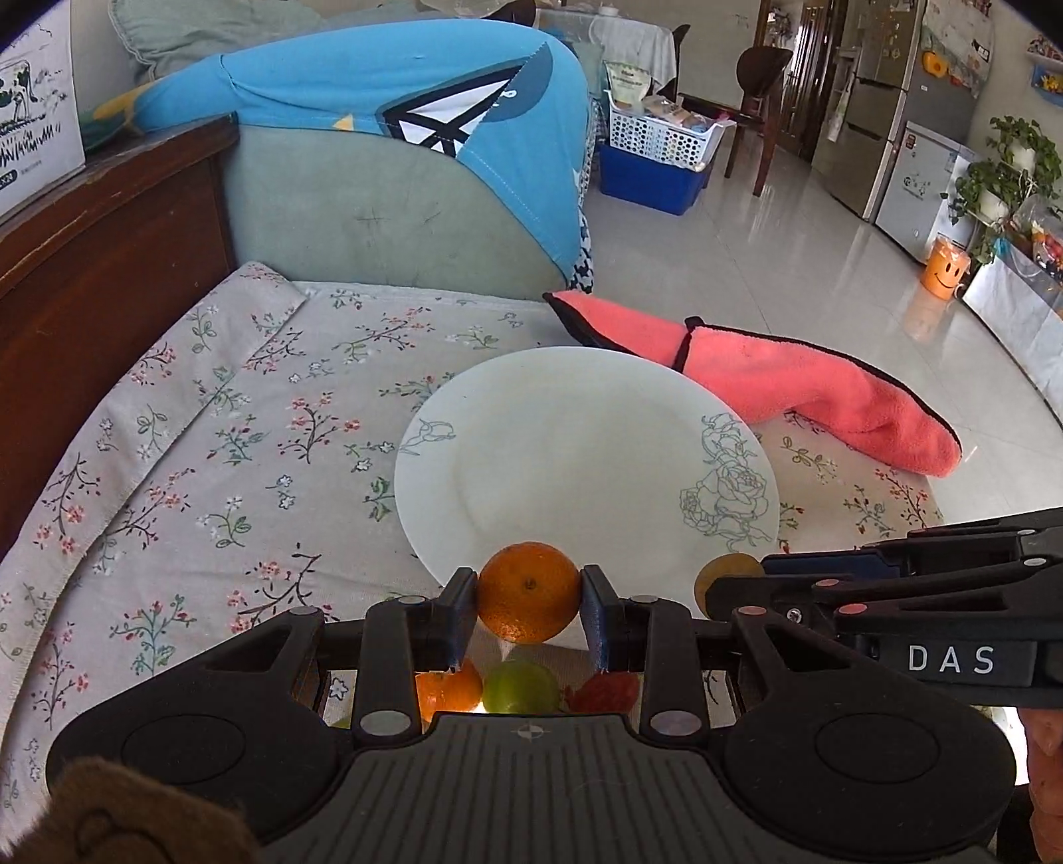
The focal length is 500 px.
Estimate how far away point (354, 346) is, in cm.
34.6
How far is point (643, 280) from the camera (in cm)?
118.0
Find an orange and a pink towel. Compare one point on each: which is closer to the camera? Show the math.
Orange: pixel (529, 586), depth ~ 13.6 cm
Pink towel: pixel (765, 376), depth ~ 30.4 cm
Compare the depths: 13.6 < 30.4
Closer to the camera: orange
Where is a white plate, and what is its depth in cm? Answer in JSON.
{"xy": [603, 457], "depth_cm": 27.7}
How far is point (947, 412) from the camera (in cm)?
100.0
